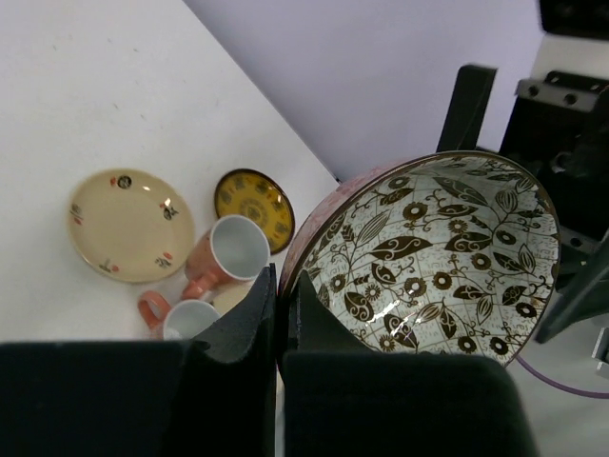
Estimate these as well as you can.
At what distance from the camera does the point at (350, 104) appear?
~73.8 centimeters
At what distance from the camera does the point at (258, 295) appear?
~11.0 centimeters
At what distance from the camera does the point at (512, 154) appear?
~23.3 centimeters
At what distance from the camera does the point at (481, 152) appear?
~13.0 centimeters
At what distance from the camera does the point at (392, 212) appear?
~17.2 centimeters
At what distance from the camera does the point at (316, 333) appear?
~8.3 centimeters
